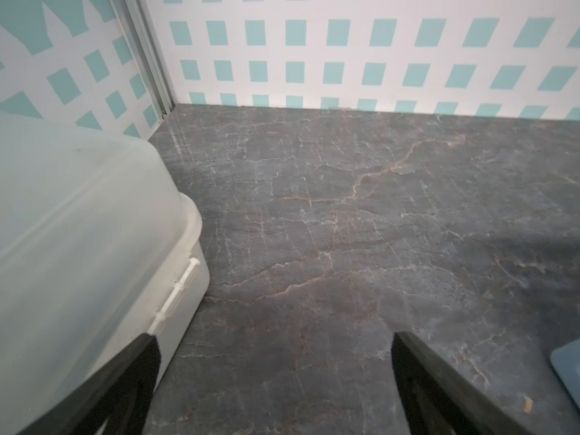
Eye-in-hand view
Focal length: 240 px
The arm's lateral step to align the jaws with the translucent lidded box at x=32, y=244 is 81 millimeters left.
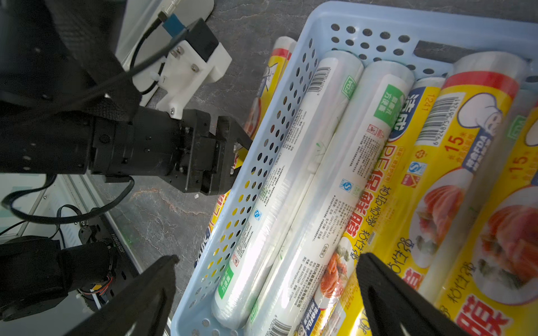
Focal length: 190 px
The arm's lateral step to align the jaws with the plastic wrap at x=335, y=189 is 67 millimeters right.
